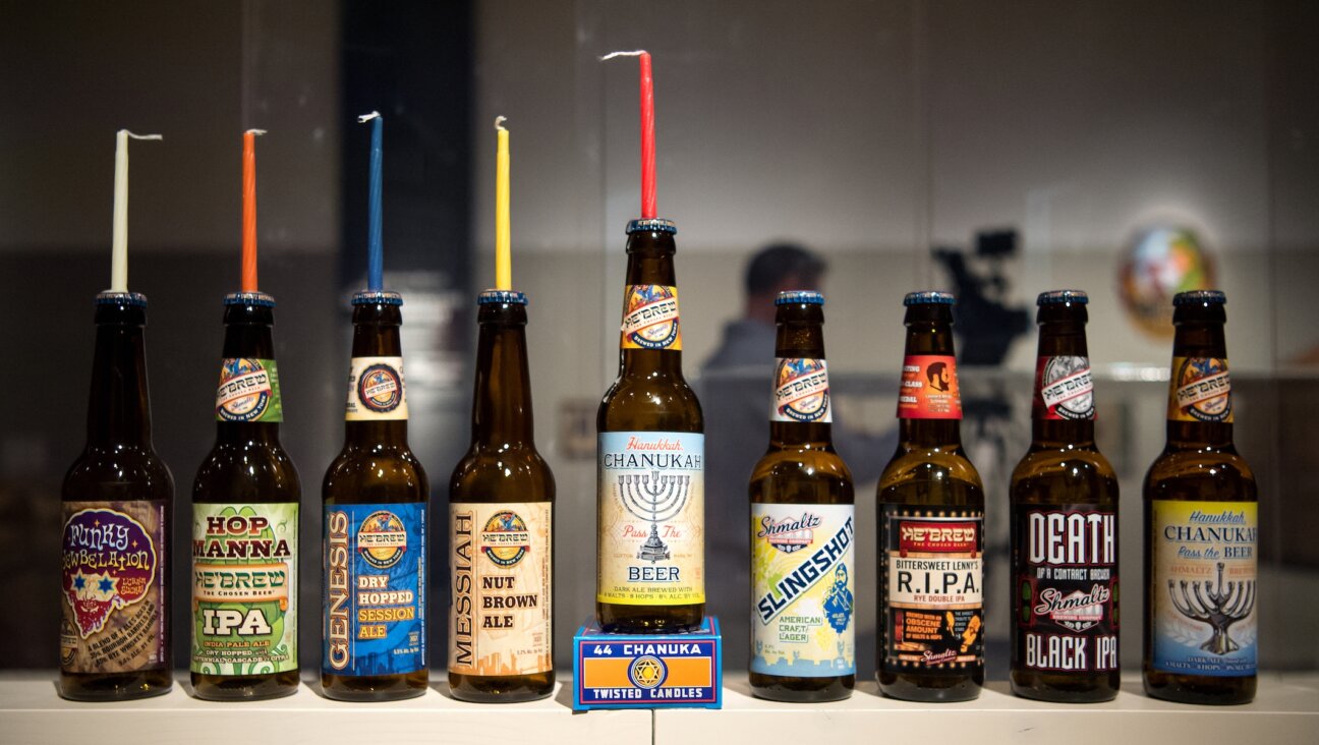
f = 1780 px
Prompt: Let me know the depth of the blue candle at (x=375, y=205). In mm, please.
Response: I'd estimate 1031mm.

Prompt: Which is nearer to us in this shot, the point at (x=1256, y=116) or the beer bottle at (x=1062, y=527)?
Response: the beer bottle at (x=1062, y=527)

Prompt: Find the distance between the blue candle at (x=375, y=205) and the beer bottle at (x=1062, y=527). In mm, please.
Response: 429mm

